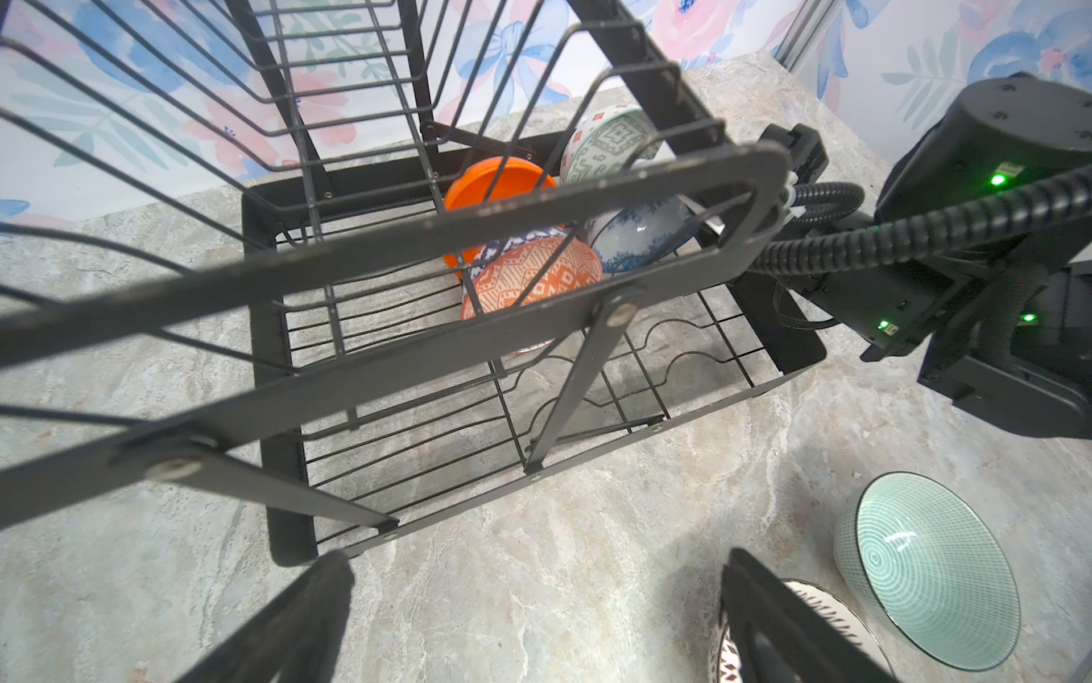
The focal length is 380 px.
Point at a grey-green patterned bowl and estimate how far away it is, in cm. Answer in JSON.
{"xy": [923, 565], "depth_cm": 30.0}
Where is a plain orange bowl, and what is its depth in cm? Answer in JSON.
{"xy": [483, 169], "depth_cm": 28.7}
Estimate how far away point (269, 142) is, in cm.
39.4
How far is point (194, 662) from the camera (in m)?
0.243
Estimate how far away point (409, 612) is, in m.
0.266
